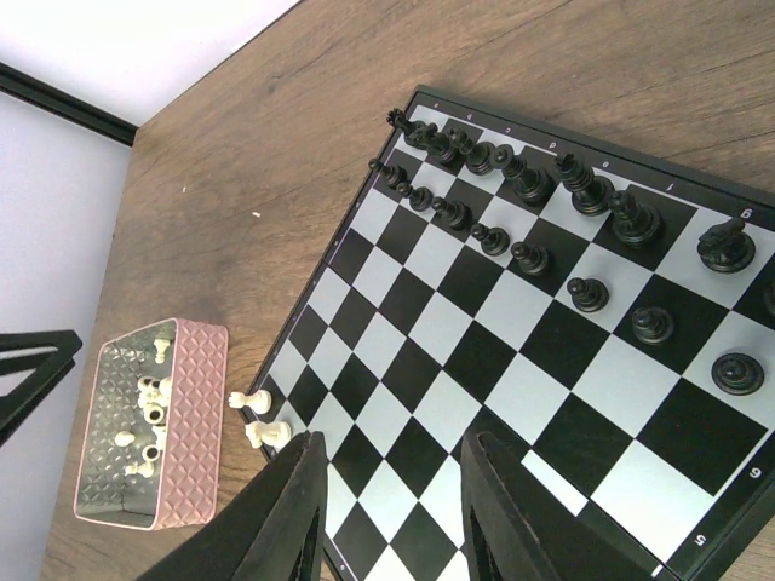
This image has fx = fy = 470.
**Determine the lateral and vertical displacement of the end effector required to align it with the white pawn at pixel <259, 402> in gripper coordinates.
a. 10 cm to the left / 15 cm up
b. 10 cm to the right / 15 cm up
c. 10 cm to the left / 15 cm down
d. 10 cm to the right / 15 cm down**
c.

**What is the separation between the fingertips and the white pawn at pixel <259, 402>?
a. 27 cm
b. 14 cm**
a.

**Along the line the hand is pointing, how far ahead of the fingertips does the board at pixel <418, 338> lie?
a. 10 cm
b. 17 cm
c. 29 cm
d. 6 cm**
b.

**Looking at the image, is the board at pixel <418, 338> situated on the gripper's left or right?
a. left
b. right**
b.

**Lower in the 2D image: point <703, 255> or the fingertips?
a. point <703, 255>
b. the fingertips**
b.

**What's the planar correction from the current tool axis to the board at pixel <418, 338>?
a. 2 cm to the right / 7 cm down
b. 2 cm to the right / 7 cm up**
a.

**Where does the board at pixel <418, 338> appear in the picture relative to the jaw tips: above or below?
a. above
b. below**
a.

